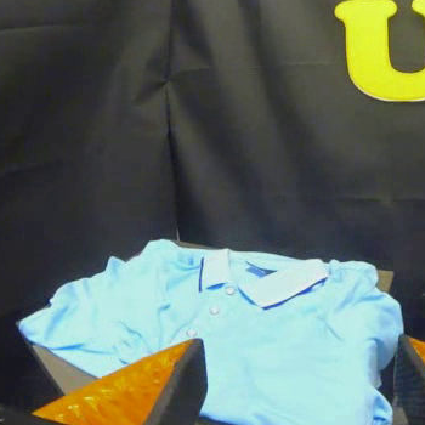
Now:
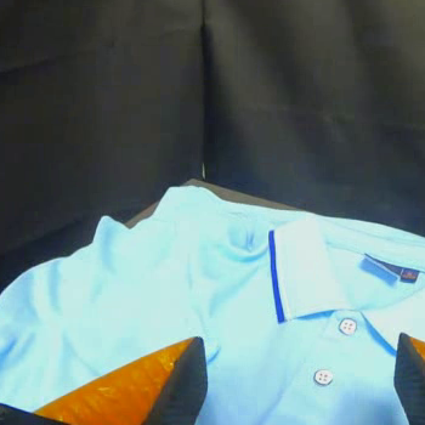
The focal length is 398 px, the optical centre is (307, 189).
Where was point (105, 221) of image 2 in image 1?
[111, 259]
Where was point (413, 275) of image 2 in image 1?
[270, 273]
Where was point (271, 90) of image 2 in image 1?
[223, 177]
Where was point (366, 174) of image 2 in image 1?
[302, 235]
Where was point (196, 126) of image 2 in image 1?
[170, 212]
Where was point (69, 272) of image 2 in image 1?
[94, 282]
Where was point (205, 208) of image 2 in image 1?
[169, 250]
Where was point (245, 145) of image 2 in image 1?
[209, 224]
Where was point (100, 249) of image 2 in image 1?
[110, 271]
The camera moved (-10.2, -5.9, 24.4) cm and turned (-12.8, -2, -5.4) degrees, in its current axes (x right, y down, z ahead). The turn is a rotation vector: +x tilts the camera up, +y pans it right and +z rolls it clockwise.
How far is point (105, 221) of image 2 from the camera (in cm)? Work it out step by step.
In image 1: (111, 259)
Lens distortion: too large to triangulate
Estimated depth ~ 29.6 cm
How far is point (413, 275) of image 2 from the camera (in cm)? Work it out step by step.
In image 1: (270, 273)
Lens distortion: too large to triangulate
Estimated depth ~ 25.9 cm
